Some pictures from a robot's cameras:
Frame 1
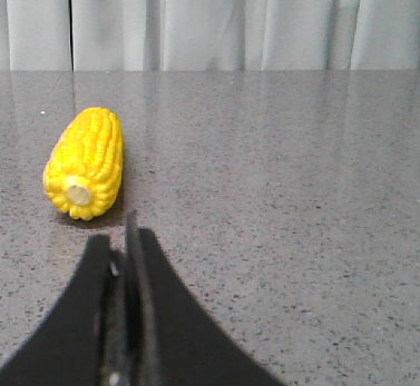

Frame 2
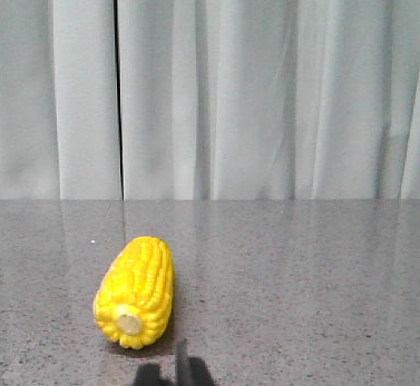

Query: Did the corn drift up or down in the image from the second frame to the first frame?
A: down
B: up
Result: B
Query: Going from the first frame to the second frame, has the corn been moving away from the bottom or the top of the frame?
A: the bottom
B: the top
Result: B
